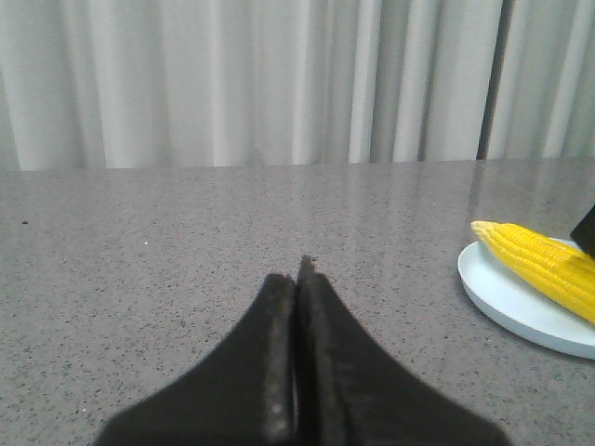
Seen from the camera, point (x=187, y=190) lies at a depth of 0.673 meters.
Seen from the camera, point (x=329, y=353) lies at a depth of 0.080 meters.
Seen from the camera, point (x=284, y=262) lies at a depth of 0.476 meters.
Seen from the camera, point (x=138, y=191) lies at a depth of 0.662 meters.
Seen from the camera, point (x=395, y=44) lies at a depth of 0.764 meters.
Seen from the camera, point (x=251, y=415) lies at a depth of 0.060 meters.
